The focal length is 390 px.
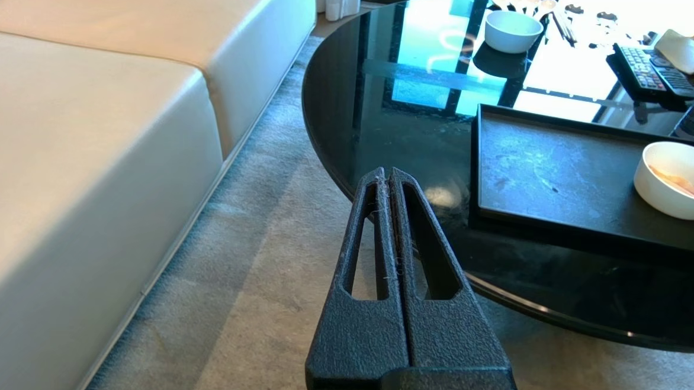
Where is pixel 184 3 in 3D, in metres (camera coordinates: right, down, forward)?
(-0.396, -0.467, 0.962)

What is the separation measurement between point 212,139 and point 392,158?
0.492m

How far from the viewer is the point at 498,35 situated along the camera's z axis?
0.821m

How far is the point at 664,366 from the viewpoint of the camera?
0.808 m

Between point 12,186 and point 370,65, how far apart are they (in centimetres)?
59.4

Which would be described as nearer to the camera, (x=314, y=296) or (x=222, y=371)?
(x=222, y=371)

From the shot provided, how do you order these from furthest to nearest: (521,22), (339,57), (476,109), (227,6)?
(227,6), (521,22), (339,57), (476,109)

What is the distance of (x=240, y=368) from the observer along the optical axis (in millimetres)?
784

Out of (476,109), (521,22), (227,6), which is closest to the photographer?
(476,109)

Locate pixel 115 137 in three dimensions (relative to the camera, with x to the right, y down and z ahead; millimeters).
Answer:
(-355, -87, 603)

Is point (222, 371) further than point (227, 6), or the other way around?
point (227, 6)

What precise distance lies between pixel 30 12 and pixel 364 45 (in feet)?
2.530

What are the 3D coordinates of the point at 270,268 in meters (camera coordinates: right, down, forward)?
(-0.185, 0.180, 0.946)

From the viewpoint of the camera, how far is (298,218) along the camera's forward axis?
1.054 meters

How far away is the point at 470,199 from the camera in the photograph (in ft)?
1.711

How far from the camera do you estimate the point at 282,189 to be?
1127 mm

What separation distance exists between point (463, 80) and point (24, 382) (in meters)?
0.812

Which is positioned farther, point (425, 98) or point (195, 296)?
point (195, 296)

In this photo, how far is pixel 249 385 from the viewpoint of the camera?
76.1cm

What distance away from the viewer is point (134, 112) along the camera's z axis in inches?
25.63

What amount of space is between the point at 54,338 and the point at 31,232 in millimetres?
156

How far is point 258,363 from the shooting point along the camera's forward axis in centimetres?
79.2

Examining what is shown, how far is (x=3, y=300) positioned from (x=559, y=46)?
1071 millimetres
